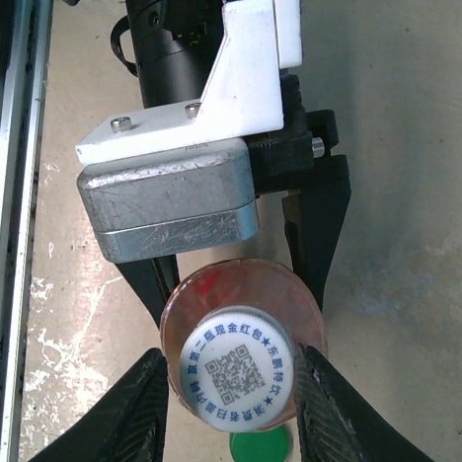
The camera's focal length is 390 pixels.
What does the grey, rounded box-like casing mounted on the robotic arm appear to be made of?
Scratched metal

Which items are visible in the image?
A robotic gripper with a grey casing and a white bracket, a bottle with a printed white cap, a green round object, two dark ridged fingers and a metallic strip are visible.

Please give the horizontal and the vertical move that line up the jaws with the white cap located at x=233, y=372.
Right: 0.1 centimeters and down: 0.2 centimeters.

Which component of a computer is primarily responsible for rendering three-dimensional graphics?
The graphics processing unit (GPU)

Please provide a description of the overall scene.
The image looks down on a black robotic gripper with a grey casing and a white bracket, positioned around a reddish-brown bottle whose white cap bears blue printing and a QR code. A green round object is partly visible beside the bottle, and two dark, ridged fingers extend in from the bottom of the image. The background is a worn, greyish surface with pale marks and a metallic strip along the left side.

